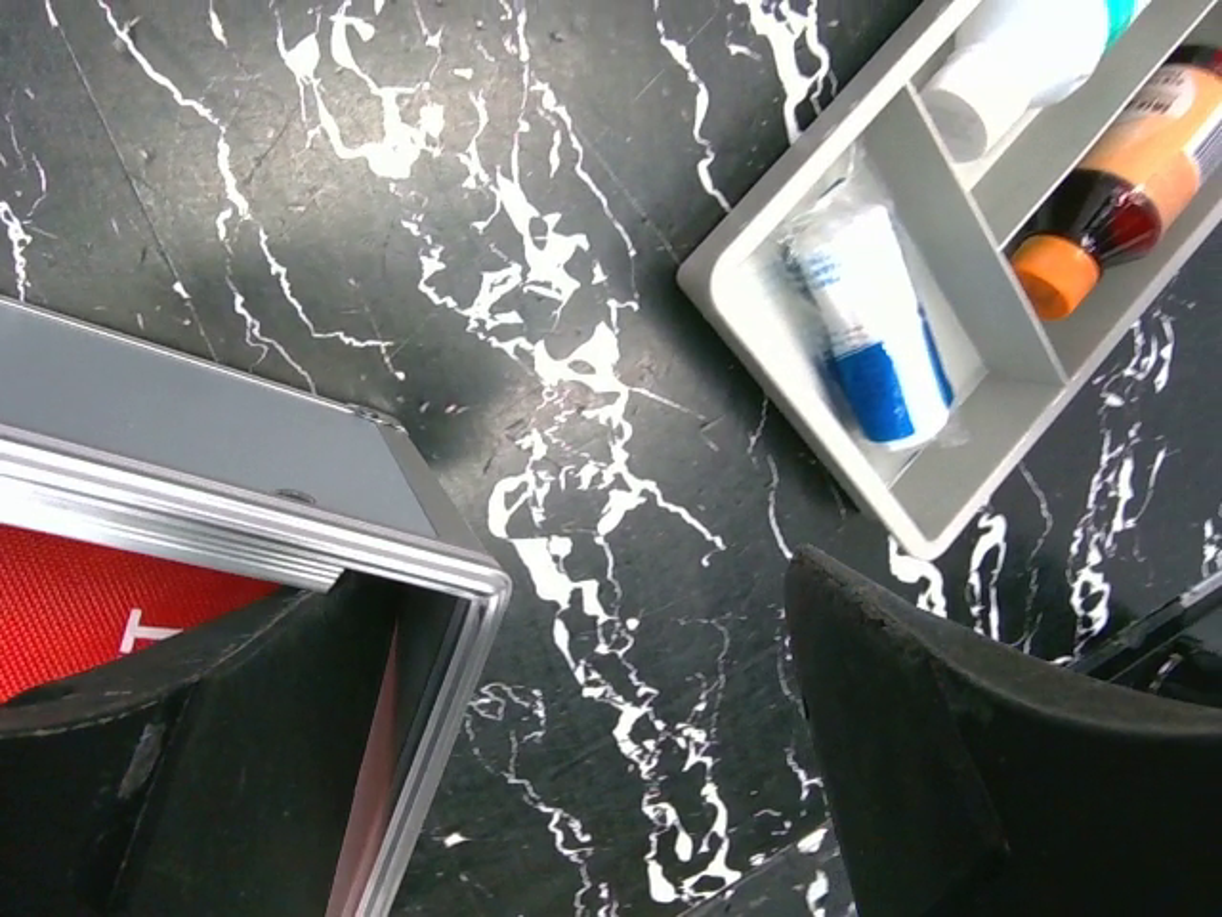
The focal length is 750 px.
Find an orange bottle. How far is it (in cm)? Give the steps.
Location: (1135, 182)
Edge pixels: (1092, 150), (1173, 219)
Size in the image = sqrt((1173 - 1092)^2 + (219 - 150)^2) = 106 px
Actual size ≈ 3.6 cm
Depth = focal length * actual size / size in the image = 750 * 3.6 / 106 = 25.5 cm
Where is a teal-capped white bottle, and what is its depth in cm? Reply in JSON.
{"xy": [1024, 56], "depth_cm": 22.3}
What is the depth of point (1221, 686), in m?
0.377
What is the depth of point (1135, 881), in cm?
5.6
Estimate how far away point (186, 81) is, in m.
0.177
